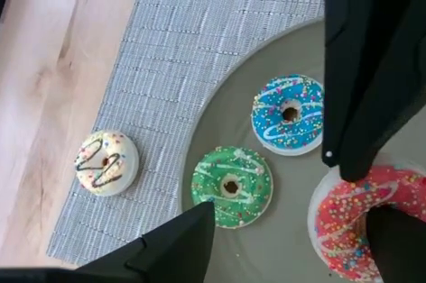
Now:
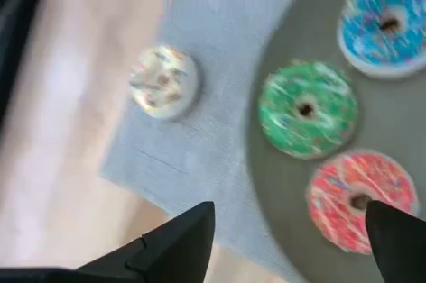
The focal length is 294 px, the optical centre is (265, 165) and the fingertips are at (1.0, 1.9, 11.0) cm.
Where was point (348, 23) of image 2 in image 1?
[257, 115]
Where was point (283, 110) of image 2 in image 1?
[210, 190]
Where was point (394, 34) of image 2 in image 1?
[293, 122]
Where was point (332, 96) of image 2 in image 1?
[249, 176]
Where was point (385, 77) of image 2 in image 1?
[291, 155]
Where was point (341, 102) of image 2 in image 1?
[257, 180]
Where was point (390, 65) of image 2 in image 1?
[291, 148]
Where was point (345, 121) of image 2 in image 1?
[262, 196]
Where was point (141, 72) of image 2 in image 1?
[84, 156]
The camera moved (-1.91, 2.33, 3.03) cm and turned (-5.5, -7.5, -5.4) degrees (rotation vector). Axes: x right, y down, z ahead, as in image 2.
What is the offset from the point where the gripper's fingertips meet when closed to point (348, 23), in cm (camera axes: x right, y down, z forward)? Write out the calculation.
Match in image 1: (257, 115)
Lens distortion: small
With the camera's turn undone = (257, 115) rotated by (5.5, 7.5, 5.4) degrees = (302, 86)
Parallax in y = 86 - 23 = 63 px
Pixels from centre = 86 - 165 = -79 px
Depth = (focal length * move down - pixels from centre * move ahead) / parallax = (294 * 2.33 - (-79) * 3.03) / 63 = (685.02 - (-239.37)) / 63 = 924.39 / 63 = 14.7 cm
Right of the camera = (x - centre x) * depth / focal length = (348 - 265) * 14.7 / 294 = 4.1 cm
Down from the camera = (y - centre y) * depth / focal length = (23 - 165) * 14.7 / 294 = -7.1 cm
From the fingertips = (right, down, depth) - fingertips = (4.1, -7.1, 14.7) - (1.0, 1.9, 11.0) = (3.1, -9.0, 3.7) cm
Would the fingertips close on that exact spot? no
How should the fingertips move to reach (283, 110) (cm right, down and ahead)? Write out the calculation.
Match in image 1: (210, 190)
Lens distortion: small
With the camera's turn undone = (210, 190) rotated by (5.5, 7.5, 5.4) degrees = (248, 158)
Parallax in y = 158 - 110 = 48 px
Pixels from centre = 158 - 165 = -7 px
Depth = (focal length * move down - pixels from centre * move ahead) / parallax = (294 * 2.33 - (-7) * 3.03) / 48 = (685.02 - (-21.21)) / 48 = 706.23 / 48 = 14.7 cm
Right of the camera = (x - centre x) * depth / focal length = (283 - 265) * 14.7 / 294 = 0.9 cm
Down from the camera = (y - centre y) * depth / focal length = (110 - 165) * 14.7 / 294 = -2.8 cm
From the fingertips = (right, down, depth) - fingertips = (0.9, -2.8, 14.7) - (1.0, 1.9, 11.0) = (-0.1, -4.7, 3.7) cm
Would the fingertips close on that exact spot? no
